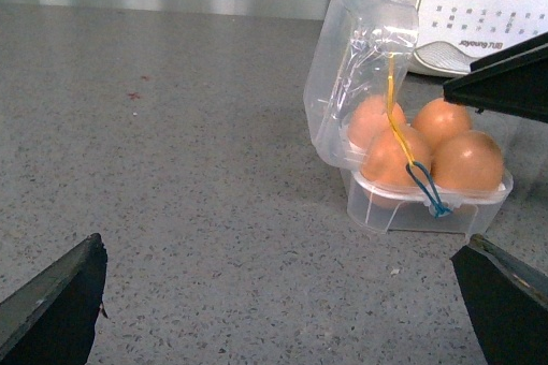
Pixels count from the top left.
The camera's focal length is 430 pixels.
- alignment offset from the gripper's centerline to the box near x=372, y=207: Right by 7.1 cm and down by 8.8 cm.
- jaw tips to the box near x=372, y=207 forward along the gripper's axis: 13.6 cm.
